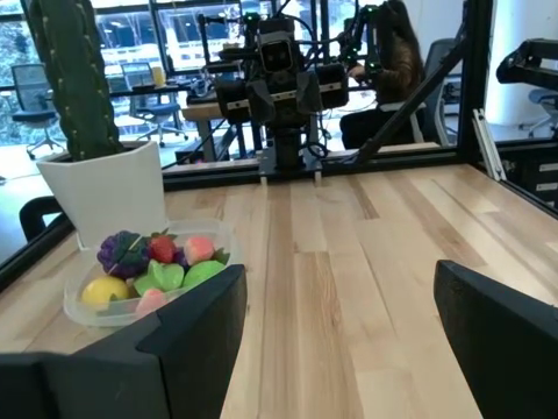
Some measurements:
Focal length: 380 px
1. How far in front of the end effector tip, along its axis, is the red strawberry at (162, 243)? A rough figure will do.
Approximately 28 cm
2. The gripper needs to line up with the red strawberry at (162, 243); what side-to-side move does that take? A rough figure will do.
Left by 17 cm
